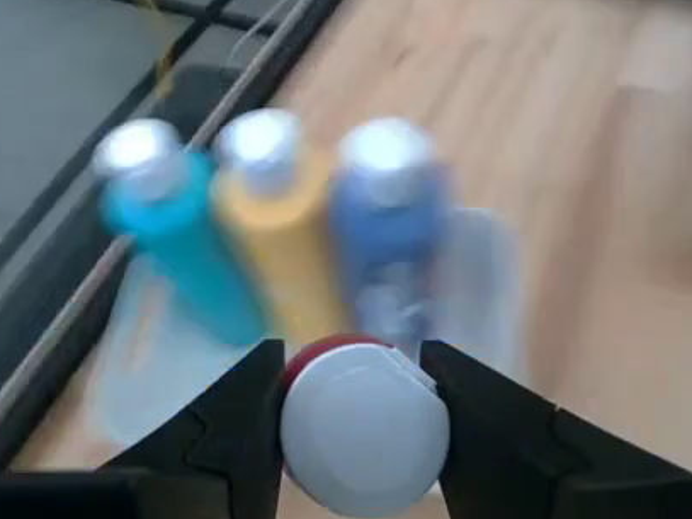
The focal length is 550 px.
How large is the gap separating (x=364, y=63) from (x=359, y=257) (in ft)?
0.996

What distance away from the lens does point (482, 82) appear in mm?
447

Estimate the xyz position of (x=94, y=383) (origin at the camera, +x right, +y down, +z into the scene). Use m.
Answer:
(-0.162, 0.080, 0.339)

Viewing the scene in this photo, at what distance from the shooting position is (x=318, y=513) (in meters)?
0.293

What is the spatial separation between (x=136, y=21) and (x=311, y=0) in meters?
1.697

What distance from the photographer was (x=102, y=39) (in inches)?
74.13

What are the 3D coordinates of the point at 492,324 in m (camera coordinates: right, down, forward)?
(0.084, 0.038, 0.325)

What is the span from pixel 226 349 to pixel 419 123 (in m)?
0.228

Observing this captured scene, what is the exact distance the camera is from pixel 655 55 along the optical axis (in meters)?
0.441

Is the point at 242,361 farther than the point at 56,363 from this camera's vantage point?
No

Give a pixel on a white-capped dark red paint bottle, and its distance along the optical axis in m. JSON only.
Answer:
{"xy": [364, 426], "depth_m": 0.083}

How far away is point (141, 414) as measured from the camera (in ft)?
1.031

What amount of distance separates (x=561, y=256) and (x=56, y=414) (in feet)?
1.101

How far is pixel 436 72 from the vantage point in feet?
1.502

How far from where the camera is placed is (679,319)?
0.331m

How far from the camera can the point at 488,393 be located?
0.081 metres

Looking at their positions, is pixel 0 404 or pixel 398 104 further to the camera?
pixel 398 104

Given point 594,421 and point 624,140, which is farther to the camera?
point 624,140
